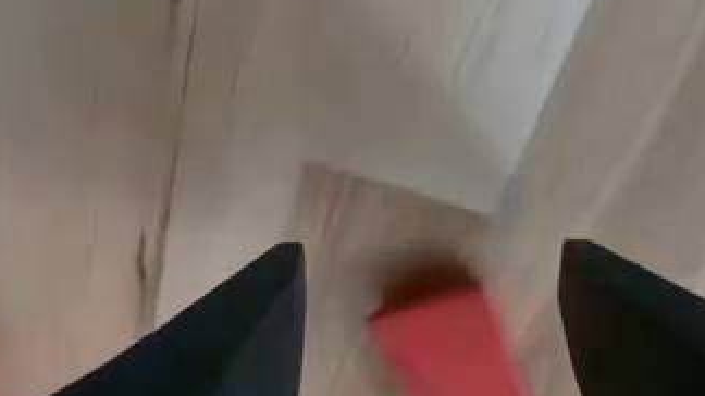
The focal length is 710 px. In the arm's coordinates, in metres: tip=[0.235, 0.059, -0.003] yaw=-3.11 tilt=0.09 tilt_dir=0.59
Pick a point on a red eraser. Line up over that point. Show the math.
Red eraser: at (460, 384)
Spot straight below the gripper: (441, 239)
Offset right in the image ≈ 0.004 m
Offset up in the image ≈ -0.026 m
Image right, in the arm's axes = (cos(yaw), sin(yaw)) = (cos(-3.11), sin(-3.11)) = (-1.000, -0.032)
Image up, in the arm's axes = (-sin(yaw), cos(yaw)) = (0.032, -1.000)
Move = offset right × image right + offset up × image up = 0.004 × (-1.000, -0.032) + (-0.026) × (0.032, -1.000) = (-0.005, 0.026) m
New position = tip + move = (0.235, 0.059) + (-0.005, 0.026) = (0.230, 0.085) m
Length of the move = √((-0.005)² + 0.026²) = 0.026 m
Lined up already (within 0.02 m)? 0.026 ≥ 0.02, so no
